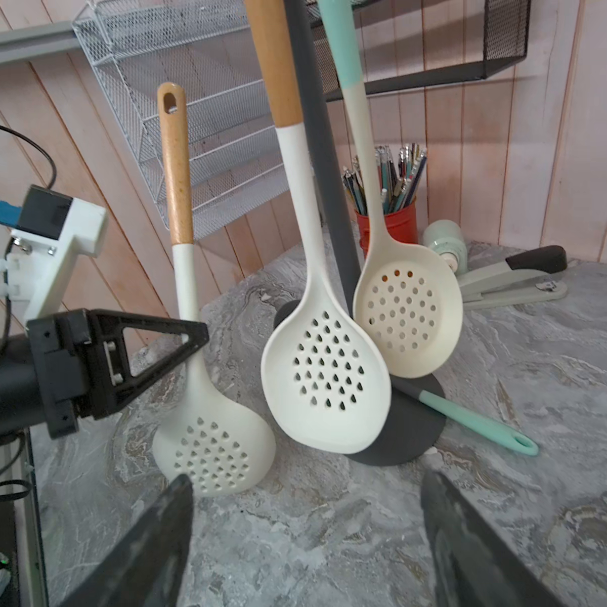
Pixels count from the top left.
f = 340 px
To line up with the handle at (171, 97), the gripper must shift left.
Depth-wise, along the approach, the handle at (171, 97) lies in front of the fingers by 25.3 centimetres.
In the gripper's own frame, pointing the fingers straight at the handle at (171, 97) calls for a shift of 11.7 centimetres left and 10.2 centimetres up.
